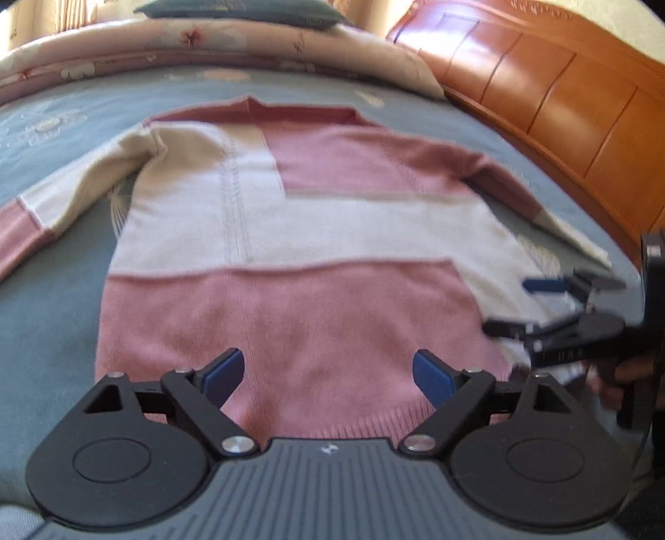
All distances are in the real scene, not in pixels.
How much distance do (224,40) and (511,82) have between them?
0.972 m

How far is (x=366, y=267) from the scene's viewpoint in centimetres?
24.9

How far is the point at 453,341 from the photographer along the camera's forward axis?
223mm

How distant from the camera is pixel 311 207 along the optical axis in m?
0.290

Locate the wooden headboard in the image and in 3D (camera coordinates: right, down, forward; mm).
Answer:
(540,91), at (704, -630, 705)

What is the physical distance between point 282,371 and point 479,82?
1.270 meters

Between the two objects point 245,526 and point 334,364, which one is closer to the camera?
point 245,526

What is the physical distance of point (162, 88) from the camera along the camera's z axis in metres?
0.507

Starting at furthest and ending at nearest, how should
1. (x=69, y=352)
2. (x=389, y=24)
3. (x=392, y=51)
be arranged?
(x=389, y=24) > (x=392, y=51) > (x=69, y=352)

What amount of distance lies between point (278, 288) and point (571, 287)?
28.8 cm

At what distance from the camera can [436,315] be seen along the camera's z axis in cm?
23.6

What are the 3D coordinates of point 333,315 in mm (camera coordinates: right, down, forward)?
(3, 24, 212)

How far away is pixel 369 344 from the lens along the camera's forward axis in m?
0.204

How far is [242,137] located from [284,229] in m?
0.204

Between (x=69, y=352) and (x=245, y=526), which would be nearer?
(x=245, y=526)

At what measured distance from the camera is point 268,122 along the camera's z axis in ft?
1.393

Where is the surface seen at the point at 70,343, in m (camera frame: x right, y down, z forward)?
(-0.170, 0.041, 0.148)

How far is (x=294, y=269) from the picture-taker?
23.1 centimetres
